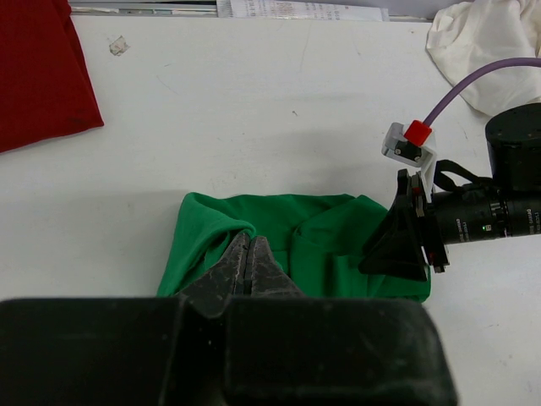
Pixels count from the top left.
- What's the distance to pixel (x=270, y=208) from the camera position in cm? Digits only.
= 44.2
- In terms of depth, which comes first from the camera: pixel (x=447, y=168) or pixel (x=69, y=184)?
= pixel (x=447, y=168)
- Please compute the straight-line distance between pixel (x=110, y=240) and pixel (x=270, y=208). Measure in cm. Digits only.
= 20.5
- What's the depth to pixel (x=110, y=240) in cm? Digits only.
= 40.4
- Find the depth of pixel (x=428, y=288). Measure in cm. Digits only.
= 44.3
